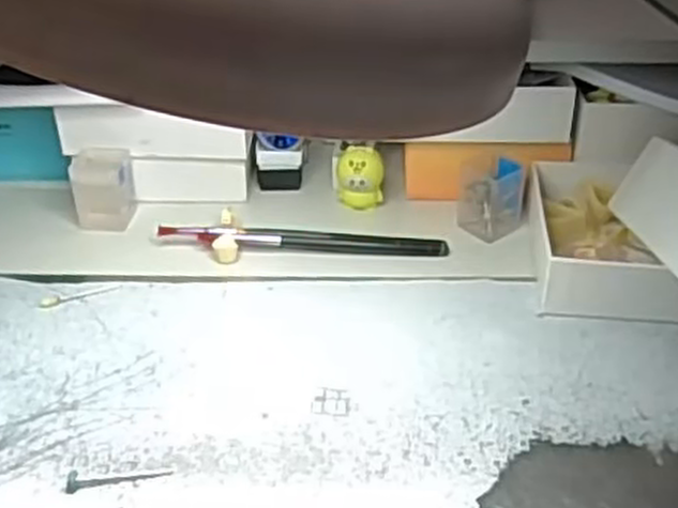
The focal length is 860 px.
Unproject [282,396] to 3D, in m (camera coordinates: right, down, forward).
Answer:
(-0.030, 0.075, 0.468)

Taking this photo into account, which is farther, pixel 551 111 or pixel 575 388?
pixel 551 111

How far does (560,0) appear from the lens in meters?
0.606

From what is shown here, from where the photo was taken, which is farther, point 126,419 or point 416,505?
point 126,419

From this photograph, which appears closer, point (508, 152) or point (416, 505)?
point (416, 505)

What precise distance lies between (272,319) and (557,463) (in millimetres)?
185

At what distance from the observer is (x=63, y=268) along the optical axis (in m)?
0.573

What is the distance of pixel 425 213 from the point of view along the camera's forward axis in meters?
0.617

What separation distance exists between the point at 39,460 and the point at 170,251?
0.183 meters

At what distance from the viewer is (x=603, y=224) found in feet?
1.902

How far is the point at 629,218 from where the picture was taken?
0.544m

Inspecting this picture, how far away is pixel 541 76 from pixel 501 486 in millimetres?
315

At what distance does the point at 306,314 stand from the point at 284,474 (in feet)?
0.391

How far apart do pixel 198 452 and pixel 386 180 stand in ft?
0.859

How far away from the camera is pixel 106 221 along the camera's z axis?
1.982 ft

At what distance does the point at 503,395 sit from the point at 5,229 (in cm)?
35.8

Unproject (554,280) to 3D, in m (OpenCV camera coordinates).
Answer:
(0.127, 0.015, 0.506)

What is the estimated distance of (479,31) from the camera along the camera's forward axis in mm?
246

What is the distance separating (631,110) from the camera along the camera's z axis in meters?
0.579

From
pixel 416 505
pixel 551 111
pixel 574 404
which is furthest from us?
pixel 551 111

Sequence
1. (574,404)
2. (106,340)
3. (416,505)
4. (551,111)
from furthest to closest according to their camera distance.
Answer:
(551,111) → (106,340) → (574,404) → (416,505)

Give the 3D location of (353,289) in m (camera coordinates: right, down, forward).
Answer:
(0.010, 0.022, 0.547)

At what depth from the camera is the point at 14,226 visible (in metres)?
0.603
